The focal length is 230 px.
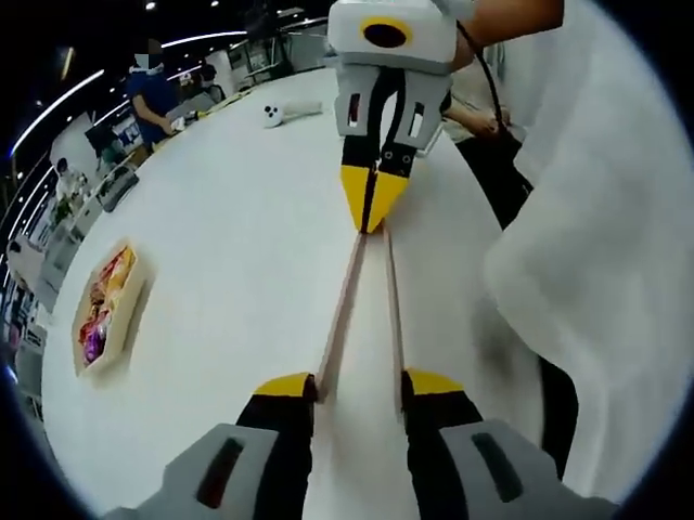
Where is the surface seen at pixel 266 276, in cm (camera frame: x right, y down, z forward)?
(-6.9, 0.8, 17.3)

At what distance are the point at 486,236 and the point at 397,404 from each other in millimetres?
148

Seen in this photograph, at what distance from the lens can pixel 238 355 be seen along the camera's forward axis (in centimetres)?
13.7

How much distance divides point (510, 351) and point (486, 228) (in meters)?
0.108

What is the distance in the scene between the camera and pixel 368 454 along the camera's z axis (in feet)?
0.313

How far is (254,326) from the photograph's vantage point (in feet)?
0.488

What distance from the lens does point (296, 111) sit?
0.391 metres

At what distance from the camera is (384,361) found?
0.418 ft

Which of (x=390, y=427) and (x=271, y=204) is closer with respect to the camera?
(x=390, y=427)

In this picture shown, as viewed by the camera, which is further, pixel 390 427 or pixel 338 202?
pixel 338 202

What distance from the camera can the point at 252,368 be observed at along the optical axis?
131mm

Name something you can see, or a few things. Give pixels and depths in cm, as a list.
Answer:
- white table (217, 249): 19.9 cm

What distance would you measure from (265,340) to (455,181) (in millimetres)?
232

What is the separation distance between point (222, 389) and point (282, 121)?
48.1 cm

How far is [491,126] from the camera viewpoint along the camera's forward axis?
2.191 ft

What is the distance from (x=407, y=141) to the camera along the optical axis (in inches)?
5.26

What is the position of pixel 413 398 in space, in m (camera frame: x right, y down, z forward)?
(0.024, 0.052, 0.078)

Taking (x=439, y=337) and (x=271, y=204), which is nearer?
(x=439, y=337)
